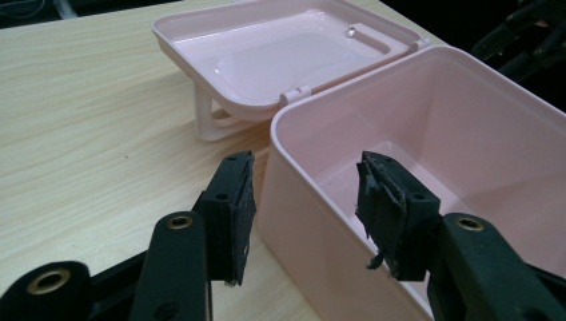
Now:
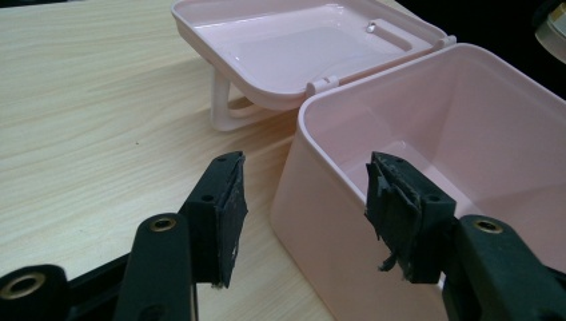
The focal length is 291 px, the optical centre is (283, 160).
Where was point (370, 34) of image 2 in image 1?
[350, 38]
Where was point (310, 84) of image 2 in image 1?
[283, 95]
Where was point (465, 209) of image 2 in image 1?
[451, 206]
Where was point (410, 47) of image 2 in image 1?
[388, 50]
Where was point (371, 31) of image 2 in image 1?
[351, 35]
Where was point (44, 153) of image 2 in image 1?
[36, 171]
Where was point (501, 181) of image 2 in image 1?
[484, 176]
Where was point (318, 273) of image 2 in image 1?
[303, 276]
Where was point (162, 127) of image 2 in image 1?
[150, 140]
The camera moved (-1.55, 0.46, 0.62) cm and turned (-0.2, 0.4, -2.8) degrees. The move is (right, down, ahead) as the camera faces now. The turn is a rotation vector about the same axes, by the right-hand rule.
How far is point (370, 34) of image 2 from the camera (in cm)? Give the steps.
Match in image 1: (350, 38)
Lens distortion: small
Without the rotation = (350, 38) rotated by (0.2, -0.4, 2.8) degrees = (354, 40)
Parallax in x = 354 - 370 = -16 px
Pixels from centre = 354 - 283 = 71 px
Depth = (focal length × move right - pixels from centre × move ahead) / parallax = (291 × (-1.55) - 71 × 0.62) / (-16) = (-451.05 - 44.02) / (-16) = -495.07 / (-16) = 30.9 cm
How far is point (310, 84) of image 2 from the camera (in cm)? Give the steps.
Match in image 1: (283, 95)
Lens distortion: small
Without the rotation = (283, 95) rotated by (0.2, -0.4, 2.8) degrees = (284, 94)
Parallax in x = 284 - 310 = -26 px
Pixels from centre = 284 - 283 = 1 px
Depth = (focal length × move right - pixels from centre × move ahead) / parallax = (291 × (-1.55) - 1 × 0.62) / (-26) = (-451.05 - 0.62) / (-26) = -451.67 / (-26) = 17.4 cm
